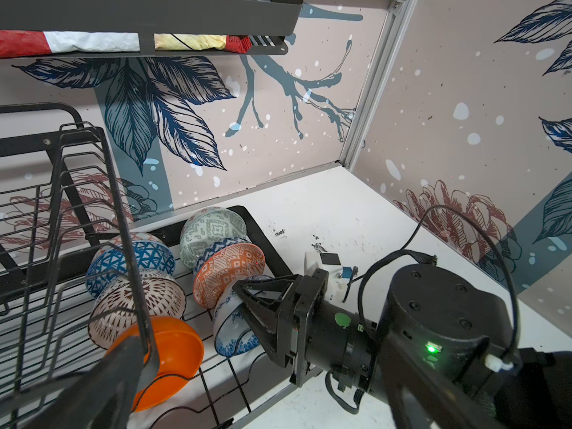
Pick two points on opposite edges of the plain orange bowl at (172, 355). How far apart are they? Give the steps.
True size: about 9.7 cm
Edges: (164, 401), (180, 319)
Apparent size = sqrt((180 - 164)^2 + (401 - 319)^2) = 84 px
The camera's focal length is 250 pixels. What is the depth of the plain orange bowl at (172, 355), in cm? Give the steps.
Depth = focal length * true size / apparent size = 250 * 9.7 / 84 = 28.9 cm
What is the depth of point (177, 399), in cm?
29.3
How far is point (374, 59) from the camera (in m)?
0.64
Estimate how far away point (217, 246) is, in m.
0.35
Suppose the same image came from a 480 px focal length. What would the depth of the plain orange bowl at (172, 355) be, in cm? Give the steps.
Depth = focal length * true size / apparent size = 480 * 9.7 / 84 = 55.4 cm
